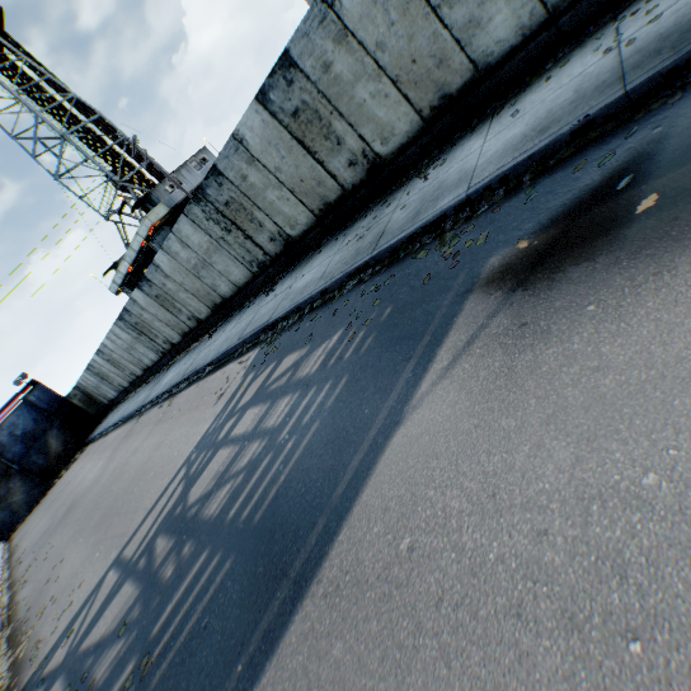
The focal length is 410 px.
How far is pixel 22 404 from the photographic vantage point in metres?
30.6

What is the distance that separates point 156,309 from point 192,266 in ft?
15.1

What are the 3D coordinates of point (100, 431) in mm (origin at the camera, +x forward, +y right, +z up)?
(26875, -16326, -5633)

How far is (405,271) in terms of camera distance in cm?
573

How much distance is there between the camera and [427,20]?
642cm

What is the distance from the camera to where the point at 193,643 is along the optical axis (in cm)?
375

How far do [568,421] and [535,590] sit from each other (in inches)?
35.8

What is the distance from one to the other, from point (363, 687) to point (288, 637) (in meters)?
0.83

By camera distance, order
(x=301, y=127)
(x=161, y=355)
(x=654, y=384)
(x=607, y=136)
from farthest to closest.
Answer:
(x=161, y=355), (x=301, y=127), (x=607, y=136), (x=654, y=384)

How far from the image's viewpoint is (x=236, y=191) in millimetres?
10647

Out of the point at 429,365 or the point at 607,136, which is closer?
the point at 429,365

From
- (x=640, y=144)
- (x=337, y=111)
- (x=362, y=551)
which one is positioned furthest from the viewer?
(x=337, y=111)

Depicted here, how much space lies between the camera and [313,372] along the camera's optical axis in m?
5.85

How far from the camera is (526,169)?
4811 mm

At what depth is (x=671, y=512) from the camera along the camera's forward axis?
1.80 m

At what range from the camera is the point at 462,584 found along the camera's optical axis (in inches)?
89.1

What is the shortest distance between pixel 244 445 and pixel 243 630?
9.38 ft

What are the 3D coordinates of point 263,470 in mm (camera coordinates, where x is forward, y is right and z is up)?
(4980, -1004, -1497)

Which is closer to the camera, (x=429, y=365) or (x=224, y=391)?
(x=429, y=365)

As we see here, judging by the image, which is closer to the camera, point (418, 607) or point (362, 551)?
point (418, 607)

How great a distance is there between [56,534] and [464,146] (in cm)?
1667

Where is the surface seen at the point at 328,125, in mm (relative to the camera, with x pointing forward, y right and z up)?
(8355, -381, 4692)

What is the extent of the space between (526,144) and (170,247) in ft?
39.4
